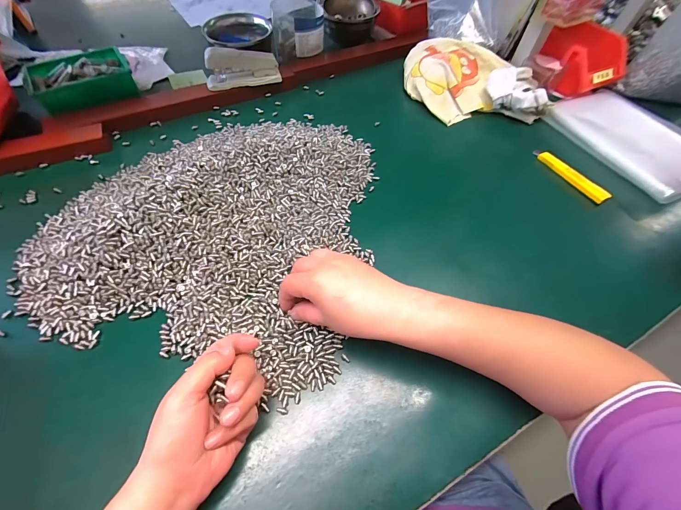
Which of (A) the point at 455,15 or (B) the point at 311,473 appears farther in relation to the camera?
(A) the point at 455,15

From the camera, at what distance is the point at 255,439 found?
0.269m

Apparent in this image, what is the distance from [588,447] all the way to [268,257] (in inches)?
13.17

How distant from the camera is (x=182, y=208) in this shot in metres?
0.366

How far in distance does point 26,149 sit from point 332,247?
1.571 feet

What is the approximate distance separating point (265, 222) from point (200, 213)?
79 millimetres

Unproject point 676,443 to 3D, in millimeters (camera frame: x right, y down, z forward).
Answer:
(217, 122, 195)

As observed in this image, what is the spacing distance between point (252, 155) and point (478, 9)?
511mm

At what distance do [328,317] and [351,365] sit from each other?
67 millimetres

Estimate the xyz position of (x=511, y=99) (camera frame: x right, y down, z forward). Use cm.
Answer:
(29.6, -26.9, 52.3)

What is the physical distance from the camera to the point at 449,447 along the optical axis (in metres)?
0.265

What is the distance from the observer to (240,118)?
1.730ft

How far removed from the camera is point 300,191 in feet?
1.373

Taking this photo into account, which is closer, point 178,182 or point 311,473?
point 311,473

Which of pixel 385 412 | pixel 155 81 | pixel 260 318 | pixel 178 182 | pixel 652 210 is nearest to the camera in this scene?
pixel 385 412

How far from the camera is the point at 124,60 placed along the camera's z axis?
1.695 feet

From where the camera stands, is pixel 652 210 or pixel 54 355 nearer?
pixel 54 355

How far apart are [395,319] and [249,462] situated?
0.572 feet

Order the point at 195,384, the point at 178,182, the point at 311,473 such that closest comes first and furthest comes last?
the point at 195,384
the point at 311,473
the point at 178,182

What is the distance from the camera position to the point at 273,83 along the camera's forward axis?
54.7 cm

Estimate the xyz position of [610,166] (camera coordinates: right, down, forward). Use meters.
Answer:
(0.416, -0.137, 0.467)

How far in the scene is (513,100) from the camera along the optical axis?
1.713 feet

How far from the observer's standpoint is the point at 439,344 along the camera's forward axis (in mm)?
247
